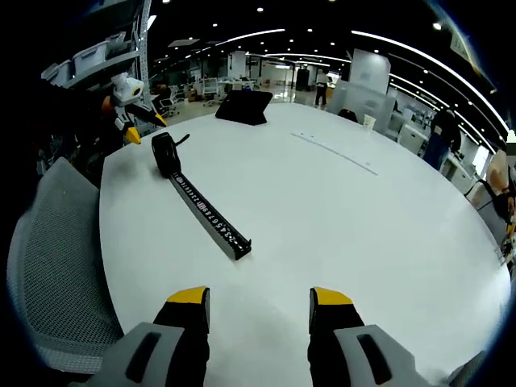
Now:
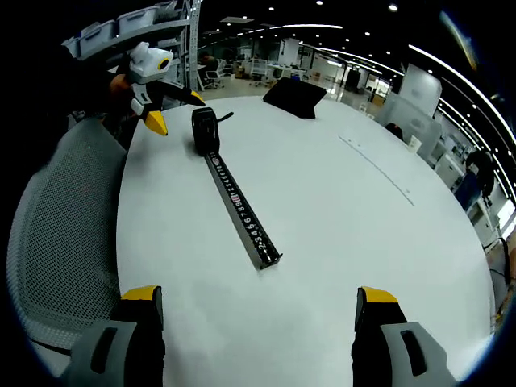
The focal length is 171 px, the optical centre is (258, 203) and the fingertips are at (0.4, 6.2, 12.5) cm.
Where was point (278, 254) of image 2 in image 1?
[247, 241]
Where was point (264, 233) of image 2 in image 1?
[232, 228]
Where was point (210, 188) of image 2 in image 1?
[178, 202]
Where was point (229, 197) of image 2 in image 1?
[195, 206]
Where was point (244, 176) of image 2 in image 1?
[207, 186]
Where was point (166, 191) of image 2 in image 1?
[140, 212]
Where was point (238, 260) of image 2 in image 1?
[213, 256]
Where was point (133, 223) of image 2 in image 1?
[117, 246]
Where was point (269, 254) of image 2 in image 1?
[240, 244]
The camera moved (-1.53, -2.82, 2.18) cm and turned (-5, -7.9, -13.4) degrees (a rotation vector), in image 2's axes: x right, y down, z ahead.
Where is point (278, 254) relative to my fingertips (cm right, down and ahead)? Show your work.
Same point in image 1: (247, 241)
Lens distortion: small
With the camera's turn undone = (247, 241) rotated by (5, 7.9, 13.4) degrees = (264, 225)
Disparity in y = 225 - 254 = -29 px
Pixels from centre = 225 - 203 = 22 px
Depth = (focal length * move down - pixels from centre * move ahead) / disparity = (171 * (-2.82) - 22 * 2.18) / (-29) = (-482.22 - 47.96) / (-29) = -530.18 / (-29) = 18.3 cm
Right of the camera ≈ 2.2 cm
Down from the camera ≈ 5.6 cm
Offset = (right, down, depth) - fingertips = (2.2, 5.6, 18.3) - (0.4, 6.2, 12.5) = (1.8, -0.6, 5.8) cm
Between the fingers? no
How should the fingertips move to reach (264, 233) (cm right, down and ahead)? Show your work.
Same point in image 1: (232, 228)
Lens distortion: small
With the camera's turn undone = (232, 228) rotated by (5, 7.9, 13.4) degrees = (252, 209)
Disparity in y = 209 - 233 = -24 px
Pixels from centre = 209 - 203 = 6 px
Depth = (focal length * move down - pixels from centre * move ahead) / disparity = (171 * (-2.82) - 6 * 2.18) / (-24) = (-482.22 - 13.08) / (-24) = -495.3 / (-24) = 20.6 cm
Right of the camera = (x - centre x) * depth / focal length = (264 - 258) * 20.6 / 171 = 0.7 cm
Down from the camera = (y - centre y) * depth / focal length = (233 - 203) * 20.6 / 171 = 3.6 cm
Offset = (right, down, depth) - fingertips = (0.7, 3.6, 20.6) - (0.4, 6.2, 12.5) = (0.3, -2.6, 8.1) cm
Between the fingers? no
